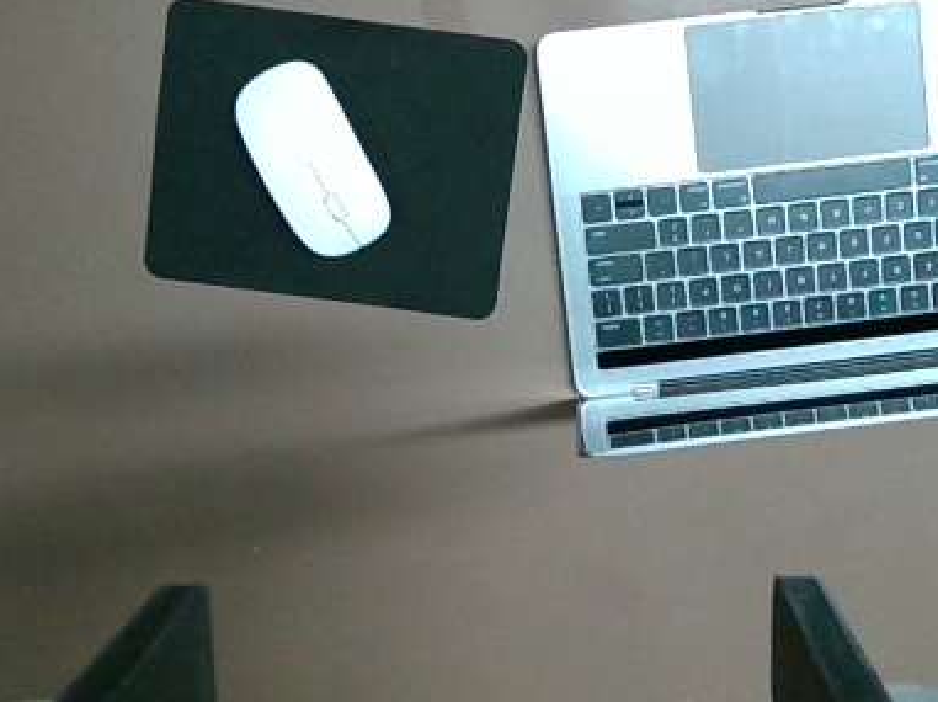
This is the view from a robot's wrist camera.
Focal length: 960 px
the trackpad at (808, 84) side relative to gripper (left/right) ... right
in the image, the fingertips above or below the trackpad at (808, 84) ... below
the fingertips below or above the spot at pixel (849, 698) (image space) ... above
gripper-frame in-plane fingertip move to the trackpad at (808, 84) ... right by 15 centimeters, up by 12 centimeters
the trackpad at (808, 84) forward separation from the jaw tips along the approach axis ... 39 centimeters
